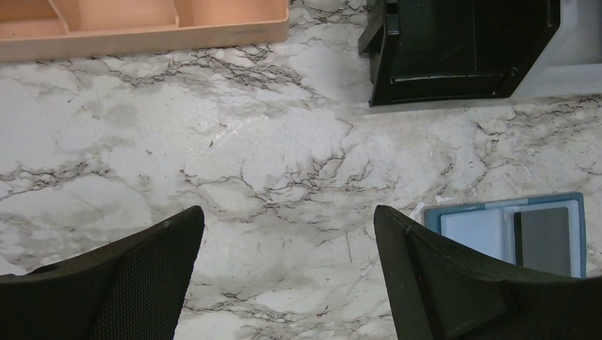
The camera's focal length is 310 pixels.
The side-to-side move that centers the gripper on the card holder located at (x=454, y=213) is 0.15 m to the right.
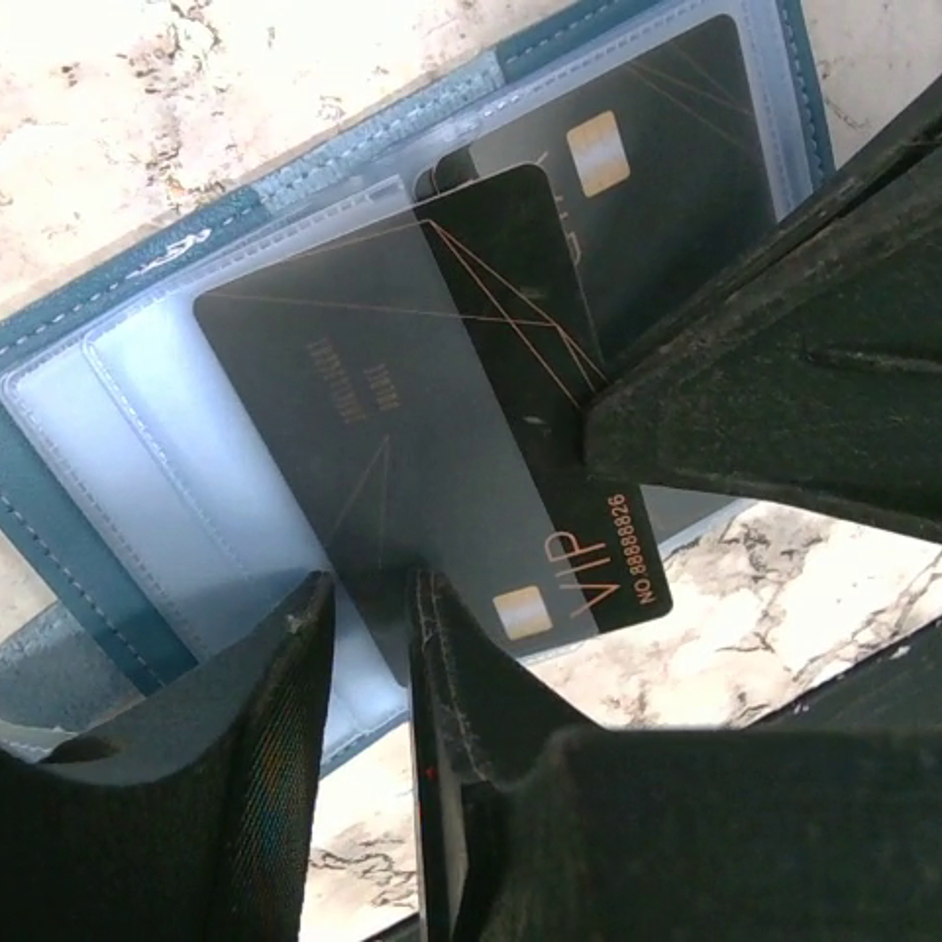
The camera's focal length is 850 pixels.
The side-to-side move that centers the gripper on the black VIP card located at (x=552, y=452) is 0.03 m to the right.
